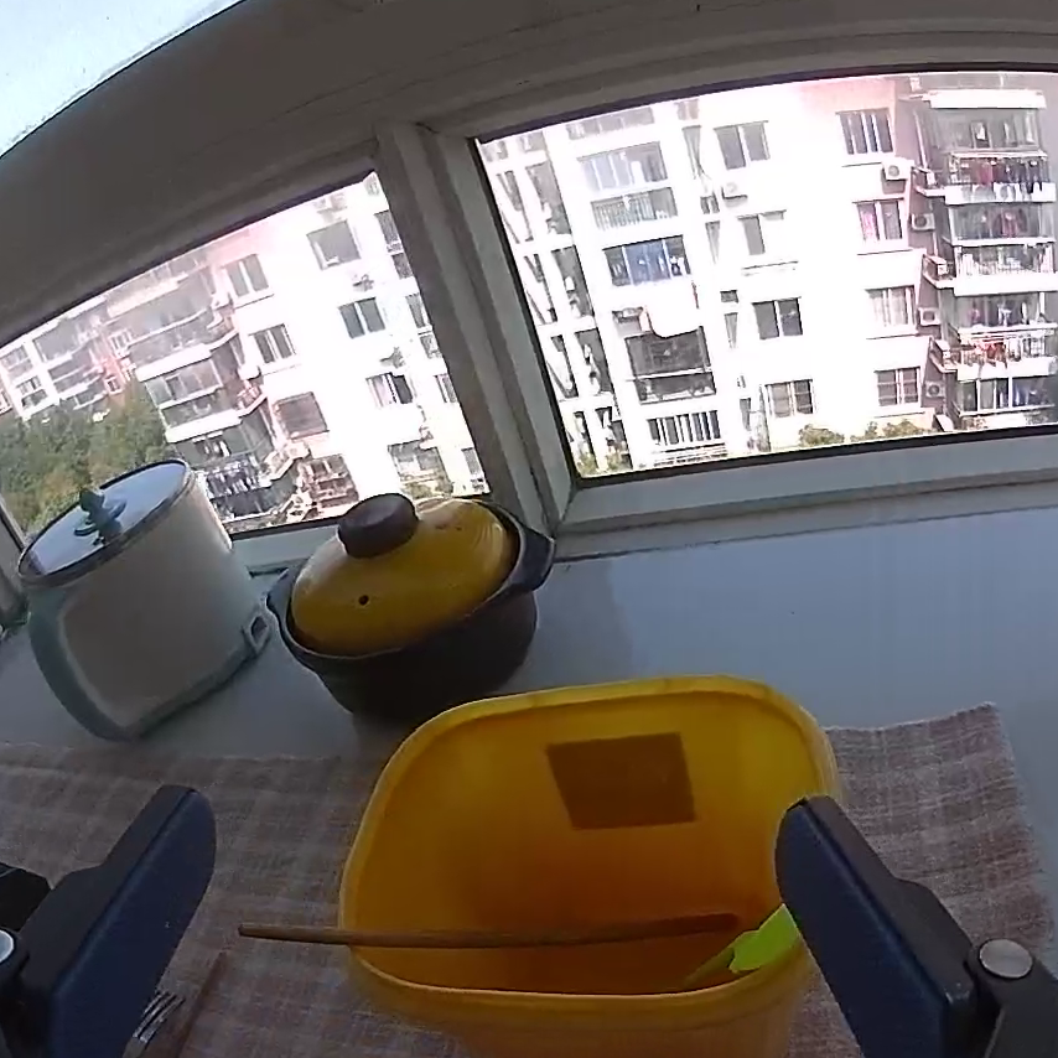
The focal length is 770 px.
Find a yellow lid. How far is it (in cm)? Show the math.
Pixel: (403, 571)
Edge pixels: (291, 616), (498, 519)
Apparent size = √((498 − 291)² + (616 − 519)²) = 229 px
True size ≈ 14.3 cm
Depth = focal length × true size / apparent size = 770 × 14.3 / 229 = 48.1 cm
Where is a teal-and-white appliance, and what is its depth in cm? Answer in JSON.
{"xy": [148, 610], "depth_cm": 52.2}
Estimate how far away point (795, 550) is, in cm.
50.8
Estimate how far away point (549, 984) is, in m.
0.30
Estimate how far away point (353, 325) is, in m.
0.58
